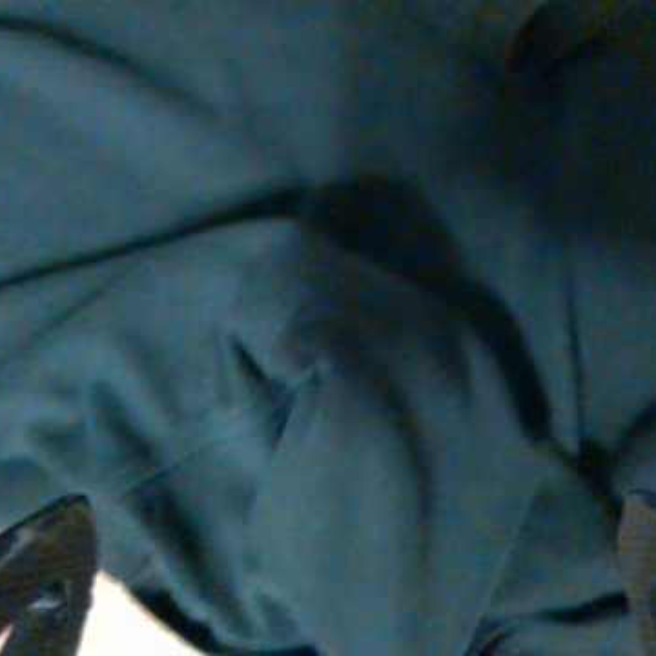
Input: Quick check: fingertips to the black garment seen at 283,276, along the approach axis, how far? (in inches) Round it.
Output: 5 in
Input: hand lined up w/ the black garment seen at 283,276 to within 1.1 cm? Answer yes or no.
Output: No
